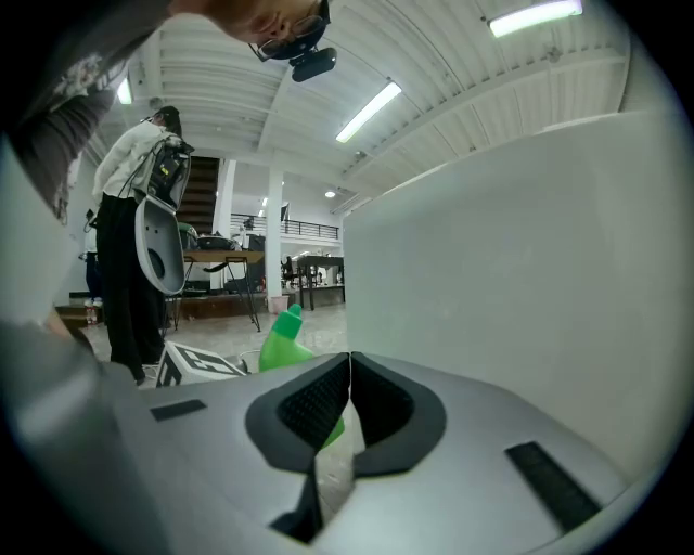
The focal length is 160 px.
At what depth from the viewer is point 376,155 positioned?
2.670m

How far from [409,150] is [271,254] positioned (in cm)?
322.7

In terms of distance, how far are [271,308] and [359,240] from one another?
2.410m

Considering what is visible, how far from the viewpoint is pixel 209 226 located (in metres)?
3.131

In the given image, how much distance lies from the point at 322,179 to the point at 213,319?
10.815 feet

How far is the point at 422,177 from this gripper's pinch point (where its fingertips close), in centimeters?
21.6

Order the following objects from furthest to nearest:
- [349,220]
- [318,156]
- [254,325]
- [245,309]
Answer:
1. [318,156]
2. [245,309]
3. [254,325]
4. [349,220]

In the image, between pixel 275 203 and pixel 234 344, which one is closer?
pixel 234 344

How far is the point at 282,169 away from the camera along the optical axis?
2637 millimetres

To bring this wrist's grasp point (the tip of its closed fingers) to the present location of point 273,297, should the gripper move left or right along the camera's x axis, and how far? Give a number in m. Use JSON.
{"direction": "left", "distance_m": 1.102}

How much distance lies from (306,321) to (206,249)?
4.144ft

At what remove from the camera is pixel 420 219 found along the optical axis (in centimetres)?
19.1

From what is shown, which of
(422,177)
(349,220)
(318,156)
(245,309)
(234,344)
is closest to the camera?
(422,177)

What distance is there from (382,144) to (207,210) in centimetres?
396.0

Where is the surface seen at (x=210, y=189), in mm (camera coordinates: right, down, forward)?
(-2849, -1753, 2580)

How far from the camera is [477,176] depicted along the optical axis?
13.0cm

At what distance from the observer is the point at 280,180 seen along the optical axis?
8.579ft

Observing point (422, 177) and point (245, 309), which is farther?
point (245, 309)

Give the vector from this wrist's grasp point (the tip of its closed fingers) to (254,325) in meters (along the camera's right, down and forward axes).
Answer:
(-1.042, 0.529, 1.531)

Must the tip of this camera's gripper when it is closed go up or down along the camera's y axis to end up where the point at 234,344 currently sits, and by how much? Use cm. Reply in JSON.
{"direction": "down", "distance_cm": 50.3}

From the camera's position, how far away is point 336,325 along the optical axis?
1630 mm

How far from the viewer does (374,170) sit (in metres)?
3.383

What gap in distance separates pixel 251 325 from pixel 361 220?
186.4cm

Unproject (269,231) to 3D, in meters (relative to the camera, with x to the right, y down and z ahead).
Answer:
(-1.290, -0.690, 2.485)

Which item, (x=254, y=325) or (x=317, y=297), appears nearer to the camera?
(x=254, y=325)

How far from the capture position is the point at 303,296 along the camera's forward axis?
112.09 inches

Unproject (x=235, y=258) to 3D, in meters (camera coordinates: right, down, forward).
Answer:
(-1.091, -0.146, 1.405)
